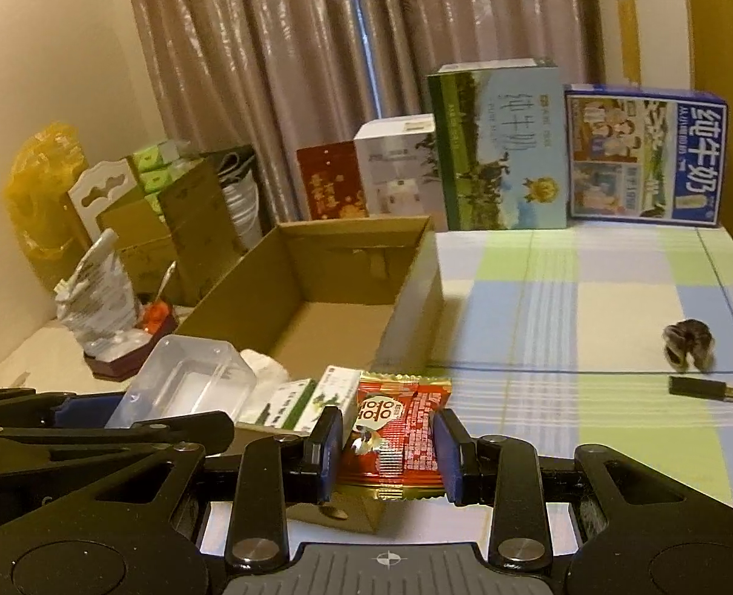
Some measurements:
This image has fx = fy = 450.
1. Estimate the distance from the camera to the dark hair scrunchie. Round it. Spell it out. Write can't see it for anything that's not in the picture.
Sixteen inches.
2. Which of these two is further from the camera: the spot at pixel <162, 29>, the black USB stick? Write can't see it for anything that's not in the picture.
The spot at pixel <162, 29>.
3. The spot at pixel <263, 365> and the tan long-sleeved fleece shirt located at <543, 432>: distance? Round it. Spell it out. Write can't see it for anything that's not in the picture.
can't see it
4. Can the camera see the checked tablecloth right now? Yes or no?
Yes.
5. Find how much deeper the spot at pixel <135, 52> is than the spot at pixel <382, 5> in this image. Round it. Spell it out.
Thirteen inches.
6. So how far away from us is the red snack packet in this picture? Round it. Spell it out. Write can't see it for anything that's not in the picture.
Six inches.
